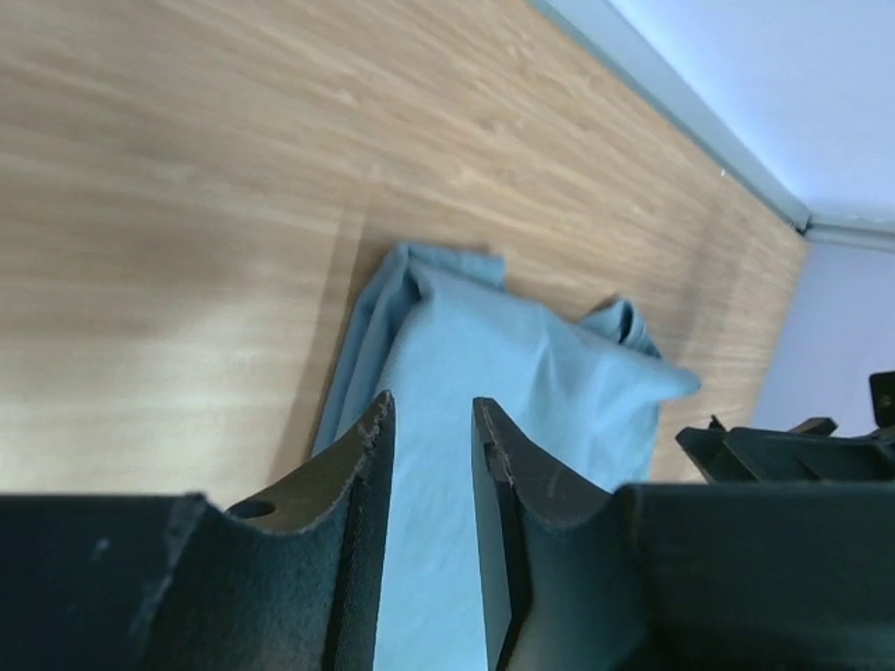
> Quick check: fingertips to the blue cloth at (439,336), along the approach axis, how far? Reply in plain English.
About 1.9 in.
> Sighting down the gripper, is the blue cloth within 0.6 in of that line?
No.
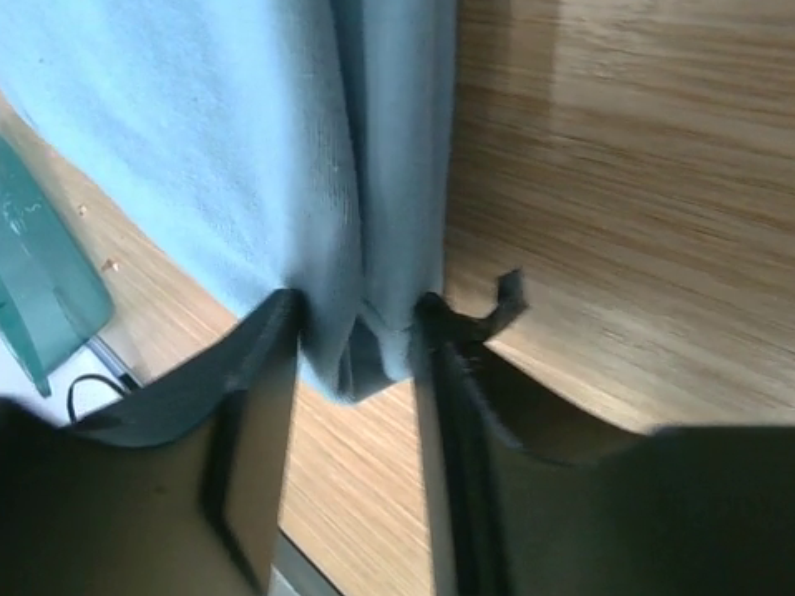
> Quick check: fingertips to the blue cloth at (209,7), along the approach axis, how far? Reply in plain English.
About 1.7 in.
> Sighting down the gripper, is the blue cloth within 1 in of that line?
No.
